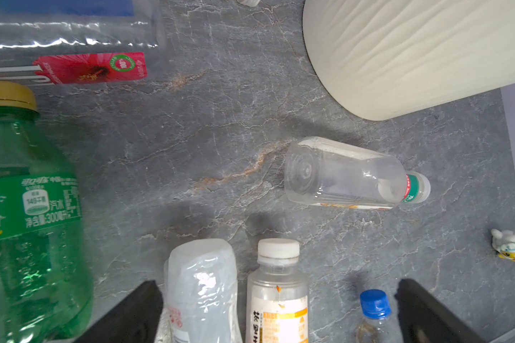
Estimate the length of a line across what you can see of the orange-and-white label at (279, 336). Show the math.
Actual span ≈ 4.8 cm
Endpoints: (250, 336), (307, 336)
Span in the image = 307 - 250 = 57 px
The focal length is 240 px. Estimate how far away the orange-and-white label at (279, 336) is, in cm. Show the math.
Distance from the camera = focal length × actual span / span in the image = 240 × 4.8 / 57 = 20.2 cm
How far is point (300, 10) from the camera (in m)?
0.33
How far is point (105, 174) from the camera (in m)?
0.21
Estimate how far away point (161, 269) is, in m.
0.22
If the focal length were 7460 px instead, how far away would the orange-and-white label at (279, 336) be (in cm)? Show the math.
Distance from the camera = focal length × actual span / span in the image = 7460 × 4.8 / 57 = 628.2 cm
